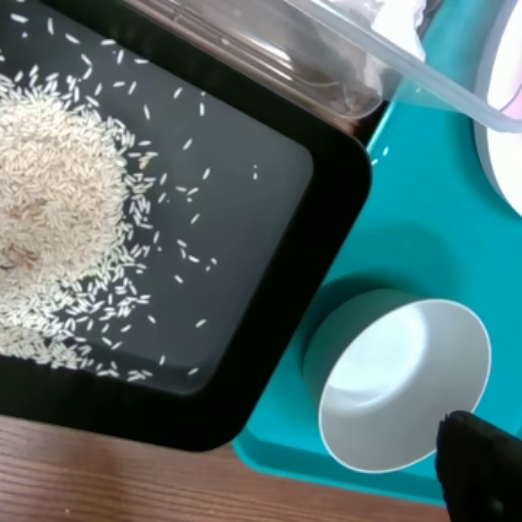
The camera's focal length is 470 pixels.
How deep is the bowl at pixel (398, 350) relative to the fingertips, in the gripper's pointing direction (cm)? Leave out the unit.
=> 19.6
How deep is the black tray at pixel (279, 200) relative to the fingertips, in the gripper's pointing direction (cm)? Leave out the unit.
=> 18.5
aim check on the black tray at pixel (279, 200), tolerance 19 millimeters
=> no
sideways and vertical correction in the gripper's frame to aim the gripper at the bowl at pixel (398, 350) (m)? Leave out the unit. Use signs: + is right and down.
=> [0.127, 0.127]
